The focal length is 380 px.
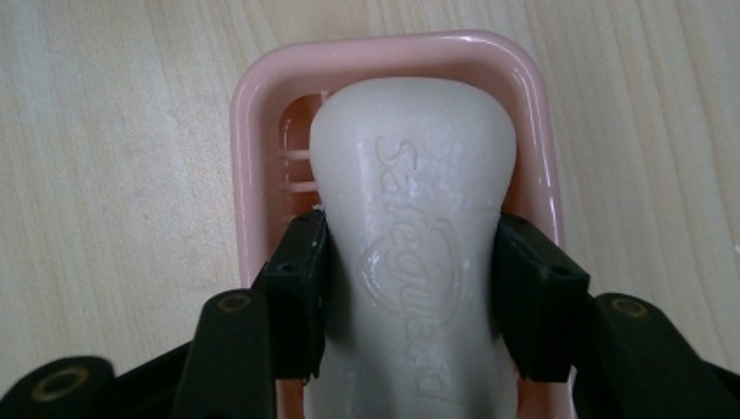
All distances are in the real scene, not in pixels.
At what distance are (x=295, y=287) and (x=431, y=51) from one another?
7.0 centimetres

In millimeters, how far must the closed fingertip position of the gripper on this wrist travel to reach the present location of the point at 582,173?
72

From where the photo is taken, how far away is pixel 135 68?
0.132m

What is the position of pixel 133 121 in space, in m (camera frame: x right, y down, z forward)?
(-0.082, -0.031, 0.132)

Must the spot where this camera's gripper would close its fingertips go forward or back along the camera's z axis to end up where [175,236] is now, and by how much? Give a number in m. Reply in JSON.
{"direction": "forward", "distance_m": 0.018}

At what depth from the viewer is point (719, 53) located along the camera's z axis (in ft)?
0.440

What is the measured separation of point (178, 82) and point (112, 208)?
4.9cm

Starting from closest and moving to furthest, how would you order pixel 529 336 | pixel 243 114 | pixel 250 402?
pixel 250 402, pixel 529 336, pixel 243 114

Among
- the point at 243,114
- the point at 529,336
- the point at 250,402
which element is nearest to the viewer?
the point at 250,402

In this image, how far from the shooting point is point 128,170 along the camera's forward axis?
0.131 m

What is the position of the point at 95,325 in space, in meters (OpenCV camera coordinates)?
(-0.094, 0.040, 0.129)

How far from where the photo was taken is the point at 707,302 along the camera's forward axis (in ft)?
0.432

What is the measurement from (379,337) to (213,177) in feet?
0.295

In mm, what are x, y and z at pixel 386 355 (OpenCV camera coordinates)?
(3, 27, 69)

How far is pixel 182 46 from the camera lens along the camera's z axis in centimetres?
13.3

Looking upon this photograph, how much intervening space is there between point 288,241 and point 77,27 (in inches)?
4.84

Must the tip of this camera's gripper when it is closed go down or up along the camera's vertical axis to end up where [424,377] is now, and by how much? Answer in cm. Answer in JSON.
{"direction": "down", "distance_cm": 2.4}

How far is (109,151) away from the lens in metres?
0.131

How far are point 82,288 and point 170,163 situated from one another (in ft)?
0.172

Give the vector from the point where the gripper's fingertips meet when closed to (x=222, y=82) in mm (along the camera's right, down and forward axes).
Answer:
(-60, -51, 20)

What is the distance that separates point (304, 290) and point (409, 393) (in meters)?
0.026

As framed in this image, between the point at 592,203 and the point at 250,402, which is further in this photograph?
the point at 592,203

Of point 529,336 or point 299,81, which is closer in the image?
point 529,336

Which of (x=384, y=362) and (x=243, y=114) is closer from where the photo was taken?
(x=384, y=362)

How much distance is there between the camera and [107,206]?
5.15 inches

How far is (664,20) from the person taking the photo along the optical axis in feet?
0.441

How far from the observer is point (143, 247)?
0.130 metres
